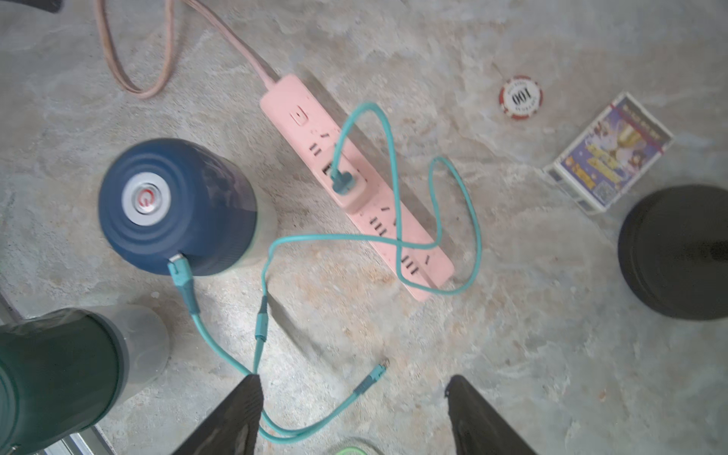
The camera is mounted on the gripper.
> The poker chip — how wide is it in reality?
40 mm
> How far is the poker chip @ (521, 93) away from the pink power strip @ (294, 111)?
228 mm
